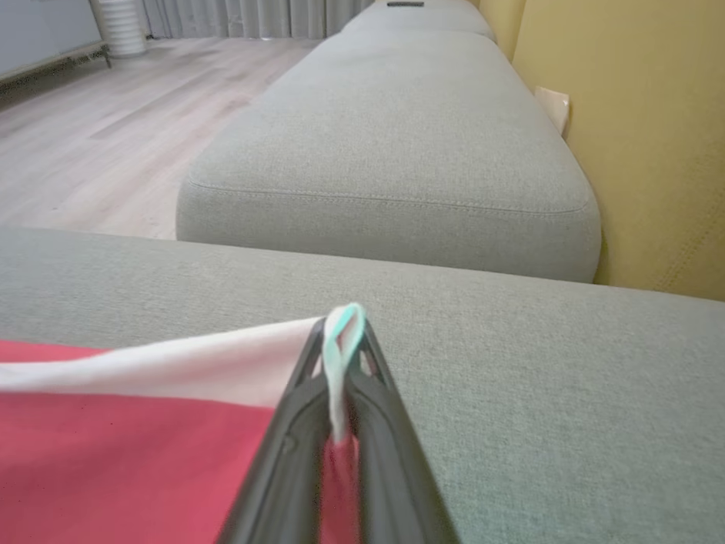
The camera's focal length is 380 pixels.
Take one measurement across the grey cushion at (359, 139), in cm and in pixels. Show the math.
Real size ≈ 49.8 cm
Opposite edges: (228, 126), (576, 162)
Apparent size = √((576 − 228)² + (162 − 126)²) = 350 px
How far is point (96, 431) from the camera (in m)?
0.150
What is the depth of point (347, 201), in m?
0.457
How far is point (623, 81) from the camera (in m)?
0.479
